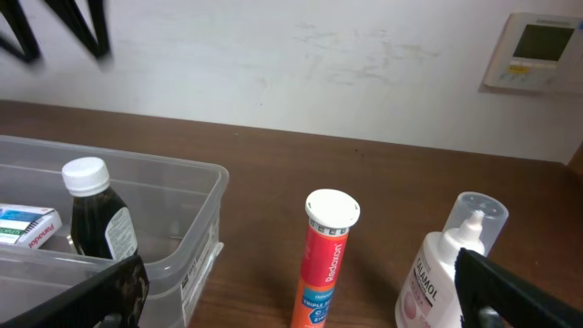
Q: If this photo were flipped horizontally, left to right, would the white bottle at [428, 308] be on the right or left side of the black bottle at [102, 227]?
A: Left
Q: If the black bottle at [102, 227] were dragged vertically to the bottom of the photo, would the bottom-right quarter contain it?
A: No
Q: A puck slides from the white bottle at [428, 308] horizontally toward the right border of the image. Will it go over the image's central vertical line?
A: No
